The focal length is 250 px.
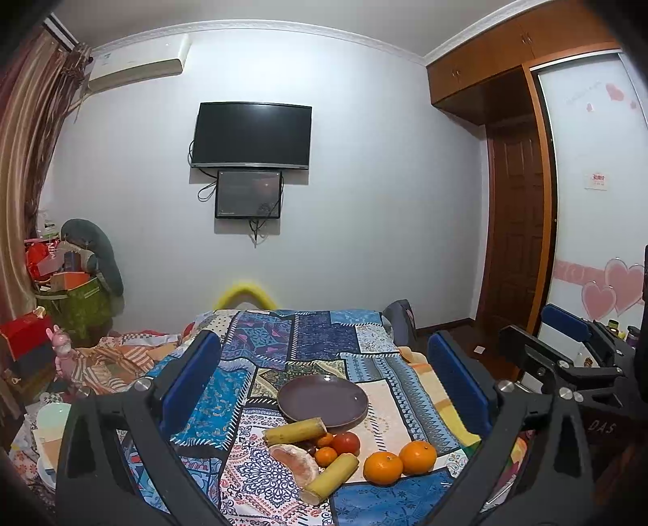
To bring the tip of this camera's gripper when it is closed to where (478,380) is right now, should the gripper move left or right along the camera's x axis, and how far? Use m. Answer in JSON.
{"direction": "right", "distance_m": 0.059}

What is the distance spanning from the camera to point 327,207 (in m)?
1.593

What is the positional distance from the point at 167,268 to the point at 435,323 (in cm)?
217.2

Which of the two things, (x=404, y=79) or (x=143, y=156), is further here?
(x=404, y=79)

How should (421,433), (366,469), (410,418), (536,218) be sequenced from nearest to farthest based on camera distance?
1. (366,469)
2. (421,433)
3. (410,418)
4. (536,218)

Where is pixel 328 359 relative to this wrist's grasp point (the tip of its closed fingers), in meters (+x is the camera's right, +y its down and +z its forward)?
(0.010, 0.243, 0.532)

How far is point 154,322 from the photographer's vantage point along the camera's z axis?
53.55 inches

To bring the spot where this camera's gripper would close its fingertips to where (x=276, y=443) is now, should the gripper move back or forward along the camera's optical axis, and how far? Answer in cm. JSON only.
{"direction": "forward", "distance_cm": 20.3}

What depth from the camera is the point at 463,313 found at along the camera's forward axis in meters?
2.162

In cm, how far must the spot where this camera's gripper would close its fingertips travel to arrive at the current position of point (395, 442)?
40.3

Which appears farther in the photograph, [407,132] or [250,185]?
[407,132]

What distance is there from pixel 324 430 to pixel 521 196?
2.207 meters

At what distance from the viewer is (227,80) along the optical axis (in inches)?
49.39

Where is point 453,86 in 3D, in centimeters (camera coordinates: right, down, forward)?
(100.2, -135.5, 138.9)

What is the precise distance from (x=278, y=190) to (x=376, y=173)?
70.5 cm

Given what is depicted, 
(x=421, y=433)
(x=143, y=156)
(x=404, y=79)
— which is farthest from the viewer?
(x=404, y=79)

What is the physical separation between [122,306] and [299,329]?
1382 millimetres

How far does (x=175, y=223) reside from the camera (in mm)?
1331

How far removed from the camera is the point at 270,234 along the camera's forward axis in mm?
1518

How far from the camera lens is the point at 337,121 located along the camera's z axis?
151.7cm

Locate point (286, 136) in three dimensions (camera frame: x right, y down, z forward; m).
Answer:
(-0.233, -0.766, 1.383)

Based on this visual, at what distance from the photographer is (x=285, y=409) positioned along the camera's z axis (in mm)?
431

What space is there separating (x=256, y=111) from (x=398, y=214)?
1215 mm

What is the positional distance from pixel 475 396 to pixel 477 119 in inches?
101.00

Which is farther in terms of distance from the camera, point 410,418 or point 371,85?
point 371,85

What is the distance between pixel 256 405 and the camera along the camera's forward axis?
1.459ft

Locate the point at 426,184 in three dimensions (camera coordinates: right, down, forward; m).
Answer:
(0.801, -0.601, 1.785)
